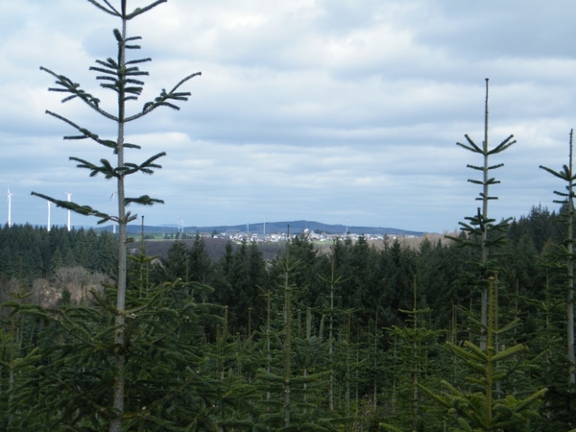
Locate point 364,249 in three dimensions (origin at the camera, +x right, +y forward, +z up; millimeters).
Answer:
(6984, 59938, -3031)

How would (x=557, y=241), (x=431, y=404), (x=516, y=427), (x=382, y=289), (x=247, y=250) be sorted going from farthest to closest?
1. (x=557, y=241)
2. (x=247, y=250)
3. (x=382, y=289)
4. (x=431, y=404)
5. (x=516, y=427)

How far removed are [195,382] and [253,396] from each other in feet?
3.63

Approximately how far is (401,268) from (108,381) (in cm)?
4666

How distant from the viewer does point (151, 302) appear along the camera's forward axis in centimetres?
825

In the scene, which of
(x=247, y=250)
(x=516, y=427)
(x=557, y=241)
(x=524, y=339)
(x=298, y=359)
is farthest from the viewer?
(x=557, y=241)

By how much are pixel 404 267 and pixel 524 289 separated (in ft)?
30.7

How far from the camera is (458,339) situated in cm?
4538

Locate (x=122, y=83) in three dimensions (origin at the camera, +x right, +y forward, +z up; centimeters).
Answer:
(-217, 859, 174)

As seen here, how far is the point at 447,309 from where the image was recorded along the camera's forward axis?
52438mm

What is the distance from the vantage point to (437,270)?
54.2m

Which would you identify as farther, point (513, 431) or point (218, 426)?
point (218, 426)

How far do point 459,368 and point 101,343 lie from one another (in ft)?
63.9

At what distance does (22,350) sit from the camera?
21.8 metres

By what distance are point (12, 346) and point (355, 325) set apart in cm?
3832

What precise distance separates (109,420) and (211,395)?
1.31 m

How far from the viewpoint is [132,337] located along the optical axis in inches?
340

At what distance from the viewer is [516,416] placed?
20.9ft

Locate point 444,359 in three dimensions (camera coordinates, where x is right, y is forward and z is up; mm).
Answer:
(7547, 31688, -6943)

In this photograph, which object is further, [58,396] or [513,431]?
[58,396]

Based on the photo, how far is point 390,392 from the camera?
35.6m

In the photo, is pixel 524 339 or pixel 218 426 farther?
pixel 524 339

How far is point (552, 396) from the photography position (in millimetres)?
14188
